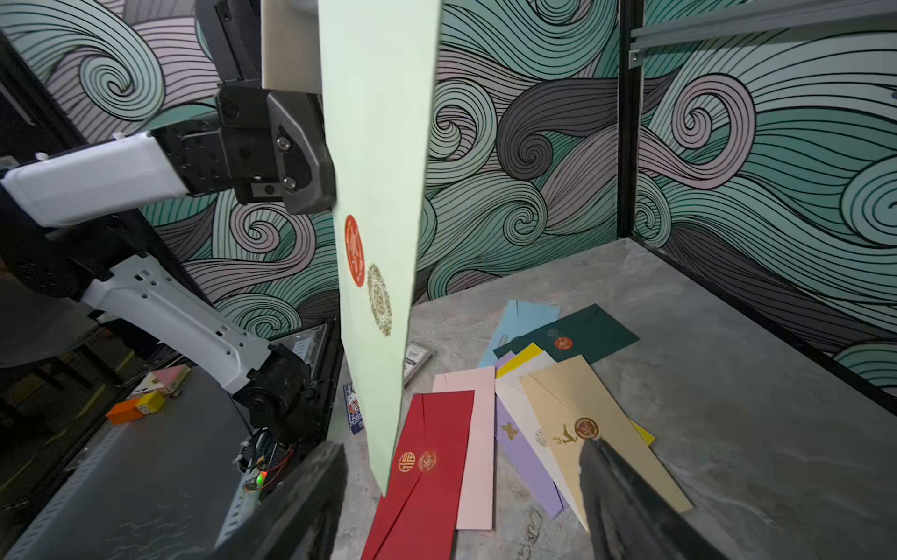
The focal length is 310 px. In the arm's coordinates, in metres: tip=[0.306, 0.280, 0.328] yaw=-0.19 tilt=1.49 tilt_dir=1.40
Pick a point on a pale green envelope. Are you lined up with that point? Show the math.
Pale green envelope: pixel (394, 65)
Where the gripper would land if lowered vertically: below the image
Gap right in the image ≈ 0.010 m
Gap up in the image ≈ 0.025 m
Image right, in the arm's axes = (cos(yaw), sin(yaw)) = (cos(-0.19), sin(-0.19)) = (0.982, -0.189)
Image up, in the arm's axes = (-sin(yaw), cos(yaw)) = (0.189, 0.982)
Move = gap right × image right + gap up × image up = 0.010 × (0.982, -0.189) + 0.025 × (0.189, 0.982) = (0.015, 0.023) m
Target = tip + move = (0.306, 0.280) + (0.015, 0.023) = (0.321, 0.303) m
Length of the move = √(0.015² + 0.023²) = 0.027 m
Lined up (within 0.02 m)? 0.027 ≥ 0.02, so no
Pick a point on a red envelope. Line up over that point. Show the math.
Red envelope: pixel (412, 529)
Where the gripper would land if lowered vertically: below the image
Gap right in the image ≈ -0.143 m
Gap up in the image ≈ 0.120 m
Image right, in the arm's axes = (cos(yaw), sin(yaw)) = (cos(-0.19), sin(-0.19)) = (0.982, -0.189)
Image up, in the arm's axes = (-sin(yaw), cos(yaw)) = (0.189, 0.982)
Move = gap right × image right + gap up × image up = -0.143 × (0.982, -0.189) + 0.120 × (0.189, 0.982) = (-0.118, 0.145) m
Target = tip + move = (0.306, 0.280) + (-0.118, 0.145) = (0.188, 0.425) m
Length of the move = √((-0.118)² + 0.145²) = 0.187 m
Lined up before moving (within 0.02 m)? 0.187 ≥ 0.02, so no
